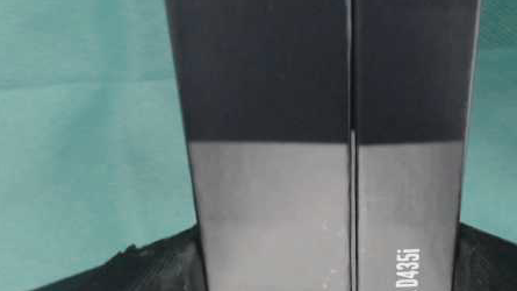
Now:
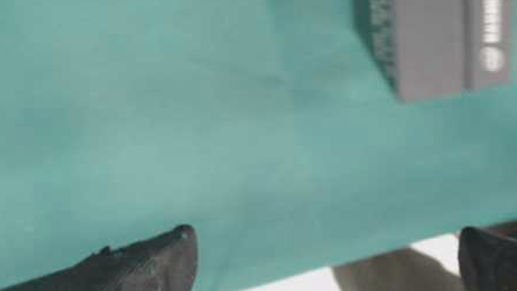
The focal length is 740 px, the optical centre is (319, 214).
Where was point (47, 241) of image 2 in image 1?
out of view
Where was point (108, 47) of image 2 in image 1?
out of view
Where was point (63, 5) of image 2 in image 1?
out of view
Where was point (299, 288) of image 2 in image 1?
out of view
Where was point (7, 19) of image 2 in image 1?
out of view
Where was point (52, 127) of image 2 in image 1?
out of view
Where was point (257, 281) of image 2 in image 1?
out of view
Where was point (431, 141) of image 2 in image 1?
out of view
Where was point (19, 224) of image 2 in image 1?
out of view
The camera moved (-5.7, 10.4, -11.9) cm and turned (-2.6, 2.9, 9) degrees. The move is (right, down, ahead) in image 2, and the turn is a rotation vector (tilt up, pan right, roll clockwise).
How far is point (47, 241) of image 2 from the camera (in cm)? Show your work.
In image 1: out of view, so can't triangulate
Depth ≈ 43.4 cm
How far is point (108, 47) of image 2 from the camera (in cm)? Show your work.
In image 1: out of view, so can't triangulate
Depth ≈ 37.7 cm
